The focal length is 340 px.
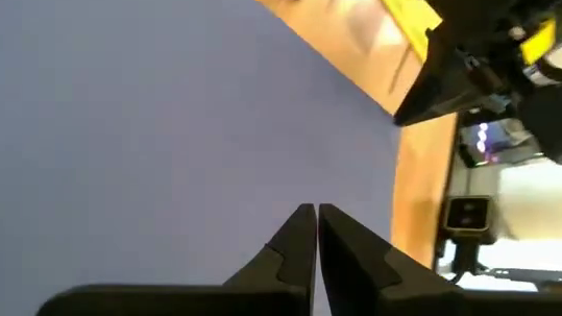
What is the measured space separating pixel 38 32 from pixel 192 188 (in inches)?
4.30

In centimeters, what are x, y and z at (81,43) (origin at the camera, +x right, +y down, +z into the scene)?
(-10.3, -5.9, 17.1)

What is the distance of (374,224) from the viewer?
323 millimetres

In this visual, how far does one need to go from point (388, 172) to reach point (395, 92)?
10.4cm

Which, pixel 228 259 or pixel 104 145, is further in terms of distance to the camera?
pixel 228 259

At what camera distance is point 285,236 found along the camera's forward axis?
0.076 m

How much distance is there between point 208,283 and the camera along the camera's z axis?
196 millimetres

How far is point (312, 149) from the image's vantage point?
0.922ft

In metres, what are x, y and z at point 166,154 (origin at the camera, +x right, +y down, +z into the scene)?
(-0.066, -0.002, 0.193)

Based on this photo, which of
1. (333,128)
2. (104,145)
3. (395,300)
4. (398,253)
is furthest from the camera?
(333,128)

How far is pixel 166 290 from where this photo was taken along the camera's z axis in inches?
1.34

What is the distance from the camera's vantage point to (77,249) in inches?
6.07

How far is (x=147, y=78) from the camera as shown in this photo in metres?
0.193

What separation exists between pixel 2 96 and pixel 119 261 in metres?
0.091

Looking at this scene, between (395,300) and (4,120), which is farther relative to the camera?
(4,120)

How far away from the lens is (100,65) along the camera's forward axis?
6.93 inches

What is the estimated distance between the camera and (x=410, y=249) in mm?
358

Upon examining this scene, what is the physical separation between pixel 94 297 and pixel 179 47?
0.660 ft

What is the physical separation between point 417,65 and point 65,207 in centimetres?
44.2

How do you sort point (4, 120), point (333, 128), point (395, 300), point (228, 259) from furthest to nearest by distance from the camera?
point (333, 128)
point (228, 259)
point (4, 120)
point (395, 300)

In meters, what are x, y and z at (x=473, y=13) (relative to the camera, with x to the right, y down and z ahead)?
(0.122, -0.092, 0.215)

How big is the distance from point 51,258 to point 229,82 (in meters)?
0.146

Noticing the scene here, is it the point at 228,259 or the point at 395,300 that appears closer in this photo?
the point at 395,300
